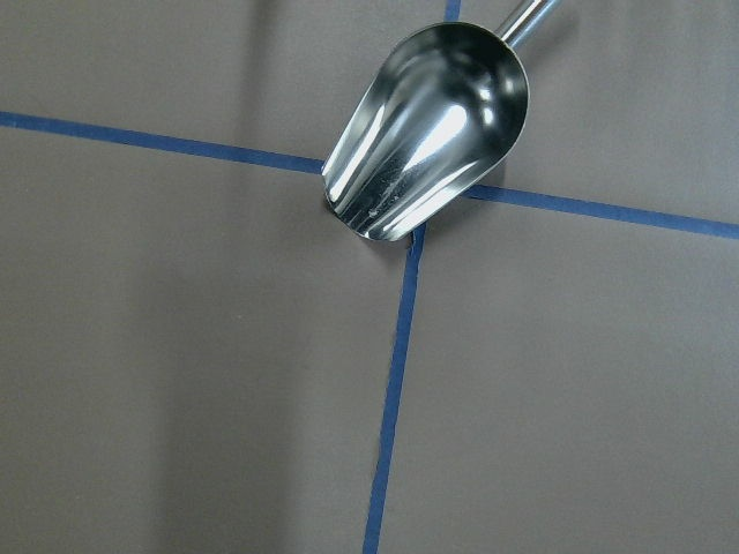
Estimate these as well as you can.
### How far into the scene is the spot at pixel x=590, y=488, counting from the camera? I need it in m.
It's 0.37 meters away.

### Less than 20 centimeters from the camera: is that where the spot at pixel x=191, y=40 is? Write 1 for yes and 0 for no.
0

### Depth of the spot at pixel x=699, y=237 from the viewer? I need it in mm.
The depth is 376 millimeters.

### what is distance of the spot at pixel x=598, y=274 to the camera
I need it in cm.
It's 37 centimeters away.

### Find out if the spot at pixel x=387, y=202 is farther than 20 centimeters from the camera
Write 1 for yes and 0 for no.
1

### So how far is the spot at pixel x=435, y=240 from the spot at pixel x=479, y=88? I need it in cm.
Around 10 centimeters.

